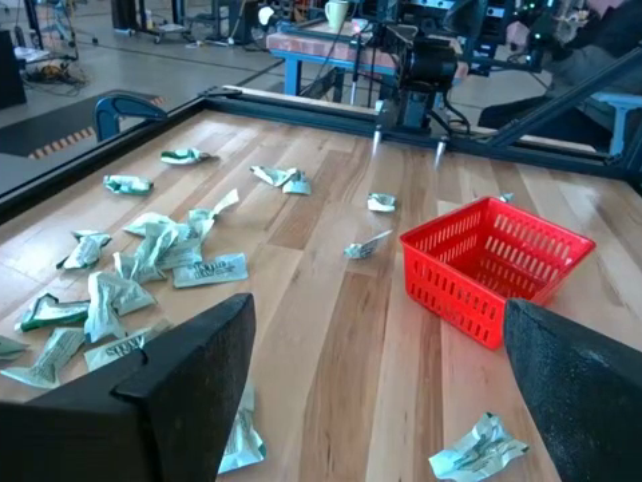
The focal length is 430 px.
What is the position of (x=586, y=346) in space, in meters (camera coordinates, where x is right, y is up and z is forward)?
(0.048, -0.019, 0.075)

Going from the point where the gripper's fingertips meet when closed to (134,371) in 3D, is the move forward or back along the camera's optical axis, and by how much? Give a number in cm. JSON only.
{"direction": "back", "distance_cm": 4.0}

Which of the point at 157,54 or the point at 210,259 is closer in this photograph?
the point at 210,259

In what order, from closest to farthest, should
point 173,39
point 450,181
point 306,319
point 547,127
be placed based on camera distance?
1. point 306,319
2. point 450,181
3. point 547,127
4. point 173,39

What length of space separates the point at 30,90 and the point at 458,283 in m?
3.87

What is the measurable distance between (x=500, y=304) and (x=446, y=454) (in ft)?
0.35

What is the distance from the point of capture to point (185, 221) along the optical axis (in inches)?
17.78

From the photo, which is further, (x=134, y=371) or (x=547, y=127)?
(x=547, y=127)

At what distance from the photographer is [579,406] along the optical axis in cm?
7.5

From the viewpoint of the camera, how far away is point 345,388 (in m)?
0.29

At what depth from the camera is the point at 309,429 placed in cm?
26.2

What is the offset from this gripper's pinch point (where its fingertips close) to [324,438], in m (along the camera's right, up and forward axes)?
(-0.015, -0.098, 0.149)

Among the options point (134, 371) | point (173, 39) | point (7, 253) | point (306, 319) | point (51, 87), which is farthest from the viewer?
point (173, 39)

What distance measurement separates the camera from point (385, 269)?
1.353 ft

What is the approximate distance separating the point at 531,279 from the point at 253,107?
56.1 cm

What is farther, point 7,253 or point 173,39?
point 173,39

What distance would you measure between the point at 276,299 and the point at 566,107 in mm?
581

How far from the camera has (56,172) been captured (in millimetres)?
493

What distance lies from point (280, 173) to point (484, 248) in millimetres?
274

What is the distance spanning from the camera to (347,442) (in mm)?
256

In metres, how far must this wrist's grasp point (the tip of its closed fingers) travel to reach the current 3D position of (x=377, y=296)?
0.27

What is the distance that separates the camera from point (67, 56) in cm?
364.2

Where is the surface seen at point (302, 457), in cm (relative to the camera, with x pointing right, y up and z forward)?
(-1.0, -12.3, 24.6)

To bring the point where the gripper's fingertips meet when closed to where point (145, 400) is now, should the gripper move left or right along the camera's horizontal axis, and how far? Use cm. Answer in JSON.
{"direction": "left", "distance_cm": 4.1}

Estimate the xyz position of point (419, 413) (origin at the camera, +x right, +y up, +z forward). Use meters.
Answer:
(0.064, -0.112, 0.276)

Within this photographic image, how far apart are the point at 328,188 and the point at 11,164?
7.581ft

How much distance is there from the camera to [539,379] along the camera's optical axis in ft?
0.29
